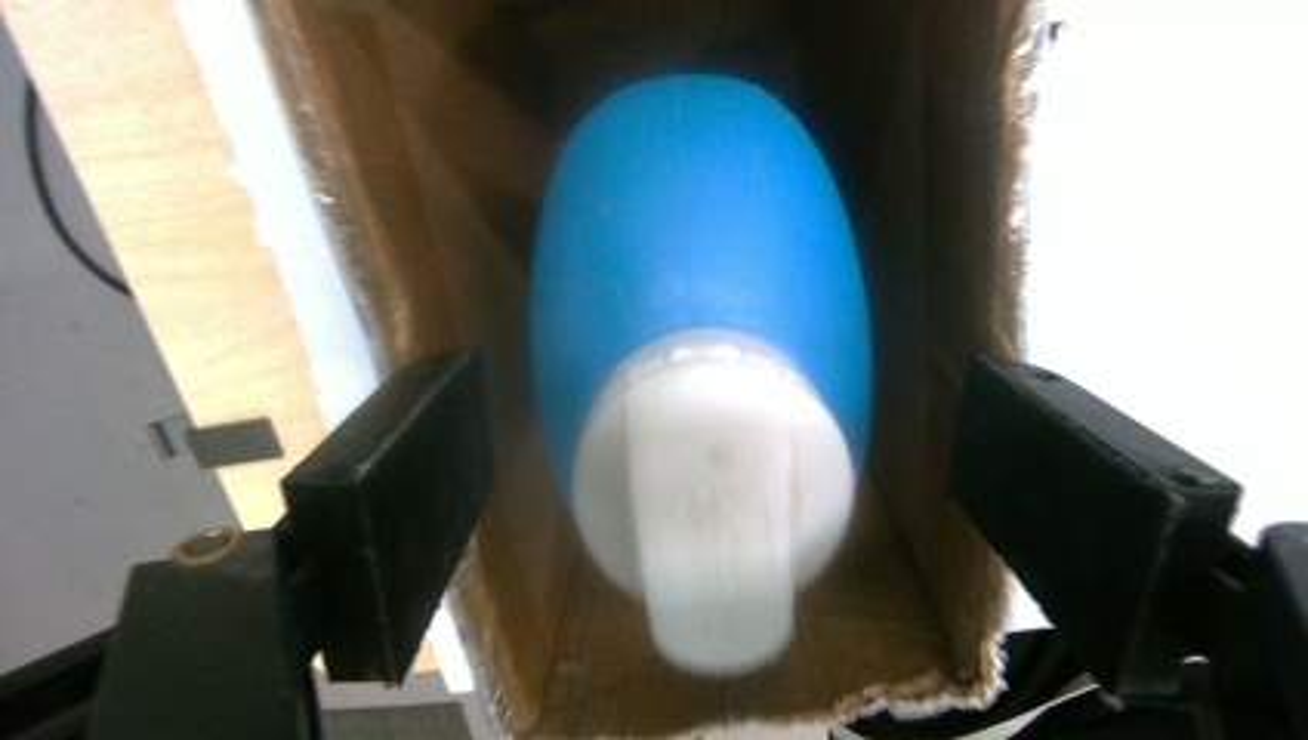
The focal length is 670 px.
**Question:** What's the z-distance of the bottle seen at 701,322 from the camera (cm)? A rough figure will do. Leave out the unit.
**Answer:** 9

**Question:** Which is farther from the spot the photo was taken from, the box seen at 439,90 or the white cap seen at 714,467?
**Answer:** box

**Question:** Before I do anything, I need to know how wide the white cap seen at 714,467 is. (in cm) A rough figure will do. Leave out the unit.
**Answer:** 3

